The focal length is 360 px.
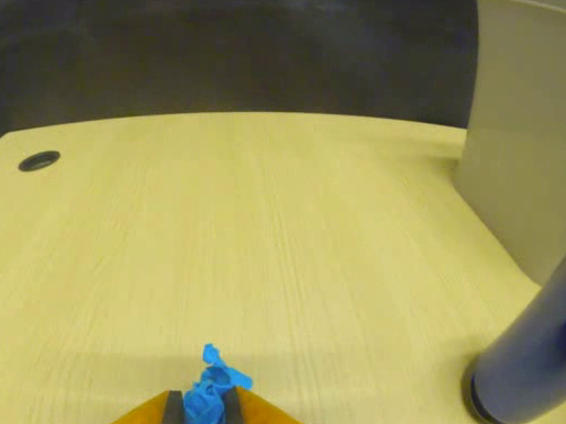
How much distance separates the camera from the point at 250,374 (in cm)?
16.6

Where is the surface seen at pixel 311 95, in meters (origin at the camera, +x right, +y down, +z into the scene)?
(0.050, -0.197, 0.499)

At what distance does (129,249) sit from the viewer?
0.238 metres

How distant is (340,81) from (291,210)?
0.294 meters

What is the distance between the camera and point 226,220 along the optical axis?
283 mm

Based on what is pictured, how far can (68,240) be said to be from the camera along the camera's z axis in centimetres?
24.0

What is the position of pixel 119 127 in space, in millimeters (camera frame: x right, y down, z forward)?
(-224, -142, 447)

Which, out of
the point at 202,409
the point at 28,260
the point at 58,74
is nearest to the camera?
the point at 202,409

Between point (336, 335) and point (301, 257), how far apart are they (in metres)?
0.075

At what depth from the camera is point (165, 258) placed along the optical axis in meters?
0.235

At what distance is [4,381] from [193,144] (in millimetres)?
346

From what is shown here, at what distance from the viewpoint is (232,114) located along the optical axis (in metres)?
0.502

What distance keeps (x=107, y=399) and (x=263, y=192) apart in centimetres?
23.6

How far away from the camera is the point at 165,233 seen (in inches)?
10.24

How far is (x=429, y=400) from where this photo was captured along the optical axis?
0.526ft

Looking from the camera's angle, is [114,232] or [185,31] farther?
[185,31]

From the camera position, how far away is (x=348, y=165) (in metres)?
0.393

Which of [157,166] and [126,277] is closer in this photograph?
[126,277]

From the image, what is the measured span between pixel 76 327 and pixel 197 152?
269mm

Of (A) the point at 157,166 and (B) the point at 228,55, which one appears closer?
(A) the point at 157,166

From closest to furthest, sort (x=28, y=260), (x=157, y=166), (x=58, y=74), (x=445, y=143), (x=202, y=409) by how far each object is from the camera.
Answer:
(x=202, y=409)
(x=28, y=260)
(x=157, y=166)
(x=58, y=74)
(x=445, y=143)

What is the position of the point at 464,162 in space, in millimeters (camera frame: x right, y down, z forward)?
(214, -69, 369)

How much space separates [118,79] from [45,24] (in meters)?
0.156
